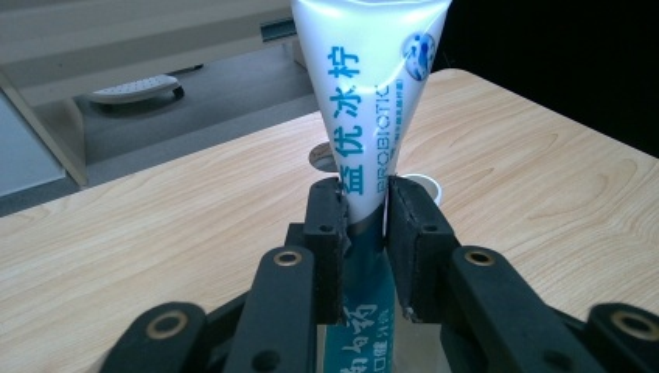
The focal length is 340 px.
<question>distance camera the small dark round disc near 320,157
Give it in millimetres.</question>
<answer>335 millimetres</answer>
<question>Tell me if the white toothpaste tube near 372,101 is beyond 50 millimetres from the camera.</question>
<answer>Yes</answer>
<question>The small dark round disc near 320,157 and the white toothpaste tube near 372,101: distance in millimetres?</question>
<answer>257 millimetres</answer>
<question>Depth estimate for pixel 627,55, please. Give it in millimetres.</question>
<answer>979 millimetres</answer>
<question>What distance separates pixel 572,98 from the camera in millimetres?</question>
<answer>1161 millimetres</answer>
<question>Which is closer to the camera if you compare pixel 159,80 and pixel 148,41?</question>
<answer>Pixel 148,41</answer>
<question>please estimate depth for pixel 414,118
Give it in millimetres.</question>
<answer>380 millimetres</answer>
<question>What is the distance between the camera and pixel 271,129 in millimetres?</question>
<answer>376 millimetres</answer>
